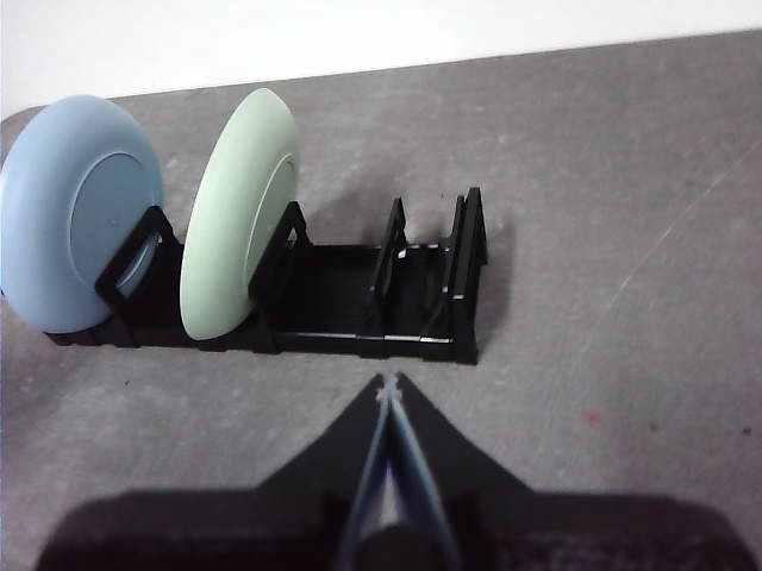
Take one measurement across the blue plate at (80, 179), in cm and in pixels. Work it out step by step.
Real size ≈ 18.1 cm
Edges: (20, 315), (119, 107)
Apparent size = √((119 - 20)² + (315 - 107)²) = 230 px
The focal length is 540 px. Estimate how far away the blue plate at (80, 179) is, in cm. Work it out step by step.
Distance = focal length × real size / apparent size = 540 × 18.1 / 230 = 42.5 cm
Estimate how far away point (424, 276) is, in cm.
46.5
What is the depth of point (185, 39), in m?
0.769
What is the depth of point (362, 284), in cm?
47.4
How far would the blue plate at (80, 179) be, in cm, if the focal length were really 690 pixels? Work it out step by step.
Distance = focal length × real size / apparent size = 690 × 18.1 / 230 = 54.3 cm
